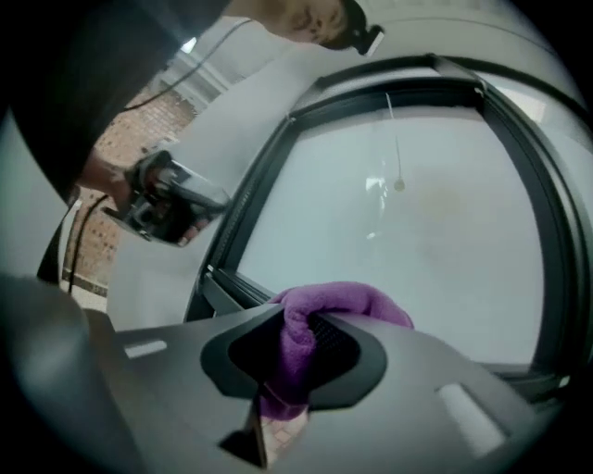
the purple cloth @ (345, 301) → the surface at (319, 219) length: 11 inches
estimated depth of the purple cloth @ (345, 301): 3 inches
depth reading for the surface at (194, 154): 14 inches
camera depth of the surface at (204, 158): 15 inches
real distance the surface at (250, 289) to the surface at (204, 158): 18 inches
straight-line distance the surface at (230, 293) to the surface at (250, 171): 17 inches
